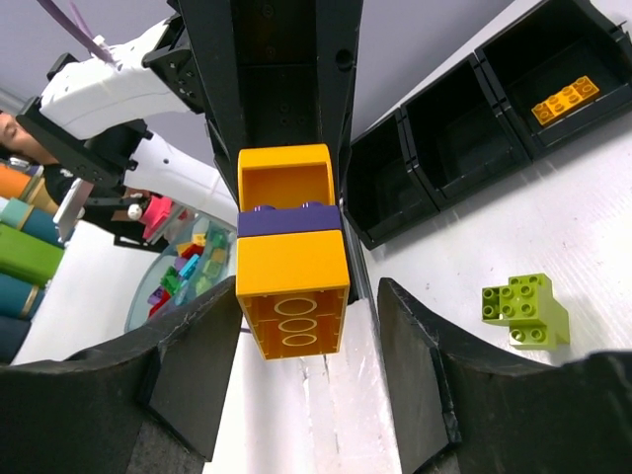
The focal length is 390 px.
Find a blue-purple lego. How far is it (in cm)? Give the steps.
Location: (312, 217)
Edges: (238, 223), (338, 215)
Apparent span = √((338 − 238)² + (223 − 215)²) = 100 px
Actual span ≈ 3.1 cm
Depth = focal length × actual span / apparent span = 390 × 3.1 / 100 = 12.1 cm
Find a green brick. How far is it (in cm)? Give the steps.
Location: (525, 306)
Edges: (520, 276), (528, 349)
Apparent span = √((528 − 520)² + (349 − 276)²) = 73 px
Actual span ≈ 6.3 cm
Depth = focal length × actual span / apparent span = 390 × 6.3 / 73 = 33.7 cm
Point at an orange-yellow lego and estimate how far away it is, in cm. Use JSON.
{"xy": [576, 94], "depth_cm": 43.6}
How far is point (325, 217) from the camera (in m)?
0.121
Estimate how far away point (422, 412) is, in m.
0.079
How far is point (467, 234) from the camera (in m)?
0.487
